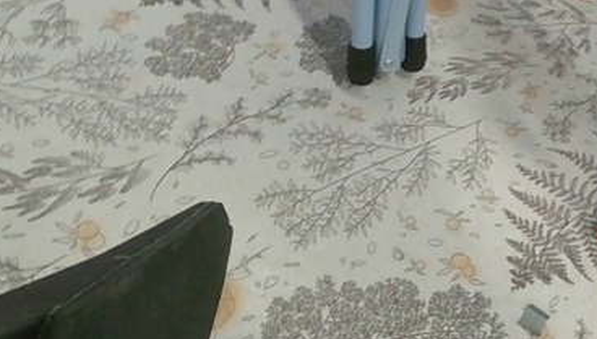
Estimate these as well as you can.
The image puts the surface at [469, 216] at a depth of 16.5 in.
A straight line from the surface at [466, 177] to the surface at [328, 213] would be 3.7 in long.
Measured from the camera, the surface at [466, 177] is 17.1 in away.
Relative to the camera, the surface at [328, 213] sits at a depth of 16.2 in.
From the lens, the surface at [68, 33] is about 18.2 in away.
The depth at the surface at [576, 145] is 18.0 in.
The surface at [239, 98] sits 17.7 in from the camera.
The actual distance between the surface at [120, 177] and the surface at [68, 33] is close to 4.4 in.
